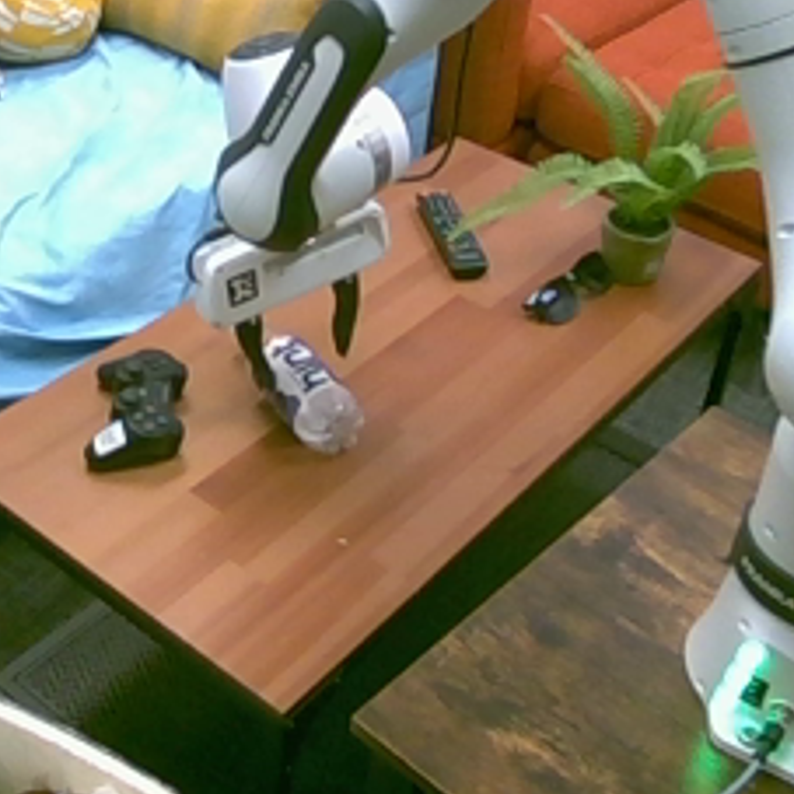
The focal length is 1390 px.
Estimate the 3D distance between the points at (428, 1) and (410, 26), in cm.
2.1
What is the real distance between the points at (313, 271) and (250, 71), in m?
0.22
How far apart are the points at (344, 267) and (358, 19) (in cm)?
38.8
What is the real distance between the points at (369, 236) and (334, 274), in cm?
4.9
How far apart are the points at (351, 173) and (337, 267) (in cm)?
21.3
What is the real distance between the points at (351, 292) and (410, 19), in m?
0.42
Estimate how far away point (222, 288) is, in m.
1.26
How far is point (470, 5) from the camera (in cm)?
97.2
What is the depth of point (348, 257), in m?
1.32
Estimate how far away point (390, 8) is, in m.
0.97
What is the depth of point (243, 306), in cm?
128.5
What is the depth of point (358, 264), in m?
1.33
